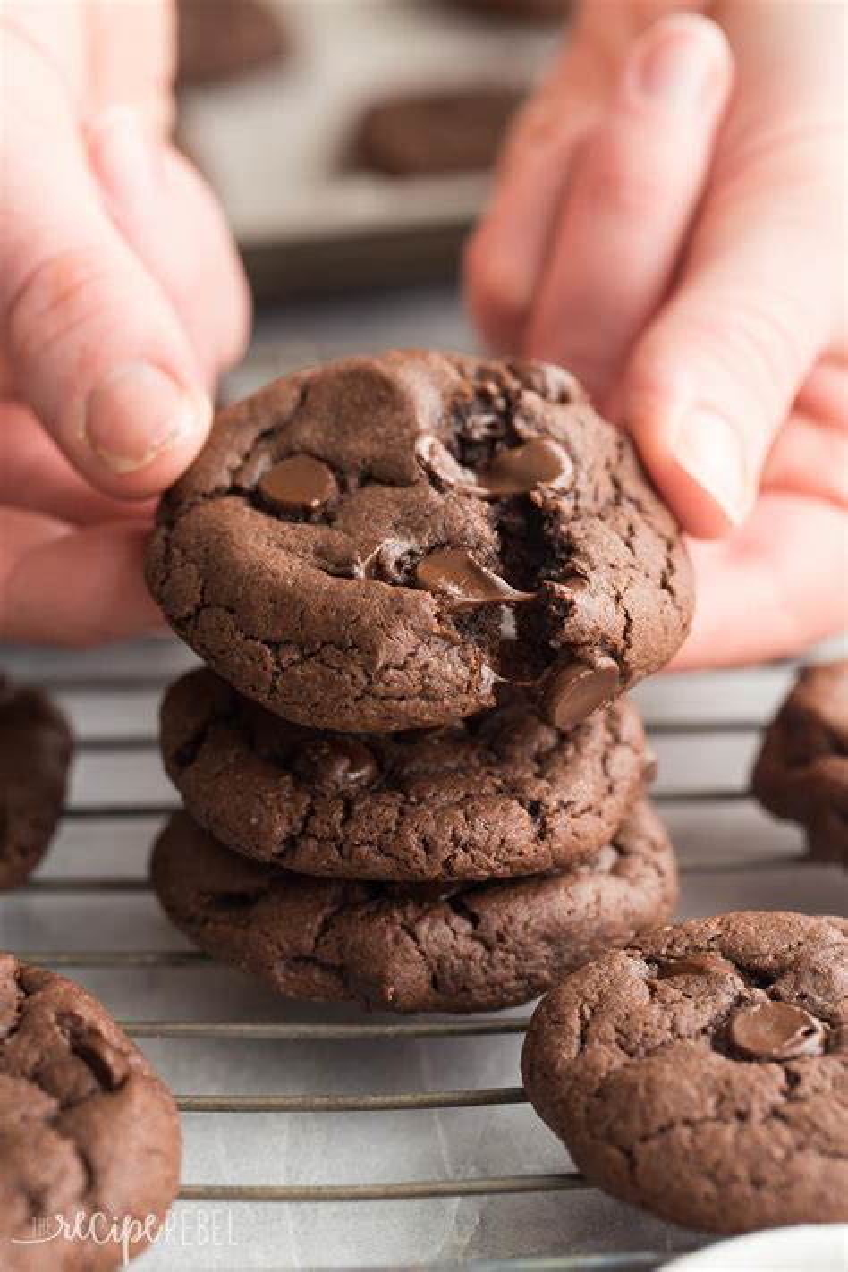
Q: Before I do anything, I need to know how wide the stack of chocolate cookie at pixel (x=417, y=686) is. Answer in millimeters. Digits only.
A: 61
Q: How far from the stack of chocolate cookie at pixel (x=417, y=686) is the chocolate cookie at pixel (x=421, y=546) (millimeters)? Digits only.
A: 20
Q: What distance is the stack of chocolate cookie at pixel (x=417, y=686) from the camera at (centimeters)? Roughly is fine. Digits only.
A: 27
